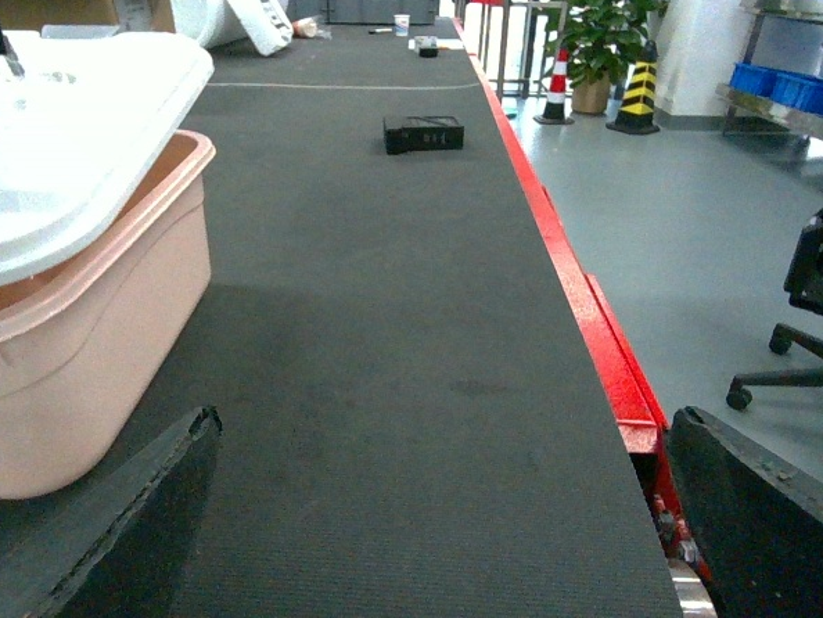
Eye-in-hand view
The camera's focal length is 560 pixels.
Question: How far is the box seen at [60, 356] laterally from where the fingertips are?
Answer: 184 mm left.

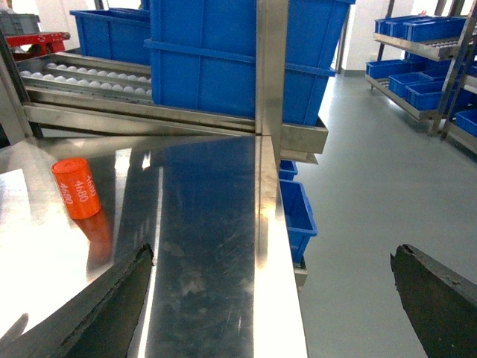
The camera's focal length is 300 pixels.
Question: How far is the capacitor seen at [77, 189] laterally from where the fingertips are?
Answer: 249 mm left.

